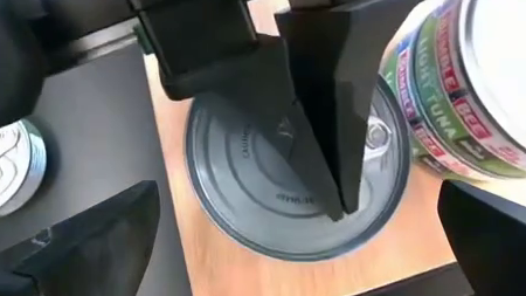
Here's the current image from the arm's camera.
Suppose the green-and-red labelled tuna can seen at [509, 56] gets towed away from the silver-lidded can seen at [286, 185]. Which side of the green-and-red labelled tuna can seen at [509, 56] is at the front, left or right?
right
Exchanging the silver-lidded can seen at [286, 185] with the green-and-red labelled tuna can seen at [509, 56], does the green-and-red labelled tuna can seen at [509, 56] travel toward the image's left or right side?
left
